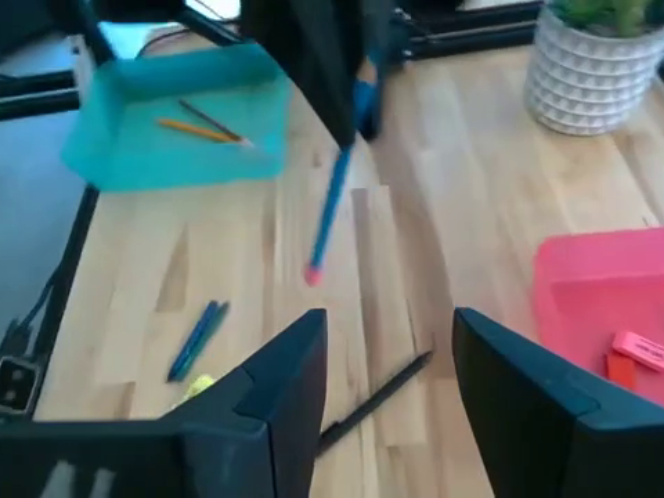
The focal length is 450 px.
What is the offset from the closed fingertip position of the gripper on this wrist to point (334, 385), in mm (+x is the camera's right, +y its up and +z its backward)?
(-14, -103, -295)

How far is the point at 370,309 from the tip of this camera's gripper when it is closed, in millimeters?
334

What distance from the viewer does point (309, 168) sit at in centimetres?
55.3

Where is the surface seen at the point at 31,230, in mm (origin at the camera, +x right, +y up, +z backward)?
(-1122, 69, -1719)

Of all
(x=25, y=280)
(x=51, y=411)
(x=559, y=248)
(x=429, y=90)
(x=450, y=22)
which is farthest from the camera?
(x=25, y=280)

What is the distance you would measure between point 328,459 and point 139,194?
1.285 ft

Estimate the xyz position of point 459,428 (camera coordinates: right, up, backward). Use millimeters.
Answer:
(107, -149, -368)

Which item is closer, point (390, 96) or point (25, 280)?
point (390, 96)

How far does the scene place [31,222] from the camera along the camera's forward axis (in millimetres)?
1743

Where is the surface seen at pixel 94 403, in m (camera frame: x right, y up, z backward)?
(-0.220, -0.143, -0.424)

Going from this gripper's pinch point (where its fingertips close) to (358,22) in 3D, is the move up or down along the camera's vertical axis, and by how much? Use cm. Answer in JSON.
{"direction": "up", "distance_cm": 11.5}

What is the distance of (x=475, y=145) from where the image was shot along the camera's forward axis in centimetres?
53.6

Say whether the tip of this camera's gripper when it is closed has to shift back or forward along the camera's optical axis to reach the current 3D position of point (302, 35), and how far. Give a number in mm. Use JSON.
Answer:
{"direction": "forward", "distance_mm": 79}

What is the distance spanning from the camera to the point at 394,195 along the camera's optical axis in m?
0.510

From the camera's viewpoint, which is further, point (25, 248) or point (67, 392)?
point (25, 248)

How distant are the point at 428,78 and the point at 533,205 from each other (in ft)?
0.812

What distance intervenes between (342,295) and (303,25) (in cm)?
30.5

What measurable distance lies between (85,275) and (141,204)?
10.7 centimetres

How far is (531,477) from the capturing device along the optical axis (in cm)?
6.9

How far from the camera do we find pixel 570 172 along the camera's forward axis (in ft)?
1.621

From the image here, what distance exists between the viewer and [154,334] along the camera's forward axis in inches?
17.96

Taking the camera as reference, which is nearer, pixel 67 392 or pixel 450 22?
pixel 67 392

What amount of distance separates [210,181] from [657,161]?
0.521 meters

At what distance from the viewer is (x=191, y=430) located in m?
0.036

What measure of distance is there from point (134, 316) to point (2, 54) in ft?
9.610

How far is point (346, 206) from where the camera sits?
1.681 ft

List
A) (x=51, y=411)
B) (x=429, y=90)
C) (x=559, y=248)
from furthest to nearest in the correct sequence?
(x=429, y=90) → (x=51, y=411) → (x=559, y=248)
